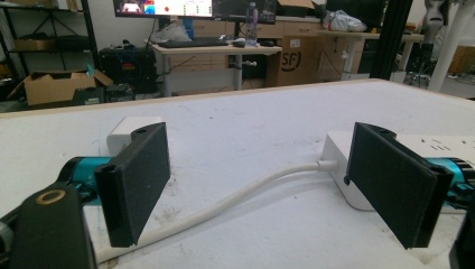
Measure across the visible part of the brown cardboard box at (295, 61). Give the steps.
Actual size ≈ 59.4 cm
Edges: (268, 60), (319, 63)
Size in pixels = √((319 − 268)² + (63 − 60)²) = 51 px
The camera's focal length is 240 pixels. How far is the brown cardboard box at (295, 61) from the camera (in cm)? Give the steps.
Depth = focal length × actual size / size in pixels = 240 × 59.4 / 51 = 279.5 cm
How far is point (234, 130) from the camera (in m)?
0.318
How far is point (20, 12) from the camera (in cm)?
228.5
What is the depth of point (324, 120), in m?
0.363
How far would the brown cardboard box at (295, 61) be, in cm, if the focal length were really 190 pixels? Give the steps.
Depth = focal length × actual size / size in pixels = 190 × 59.4 / 51 = 221.3 cm
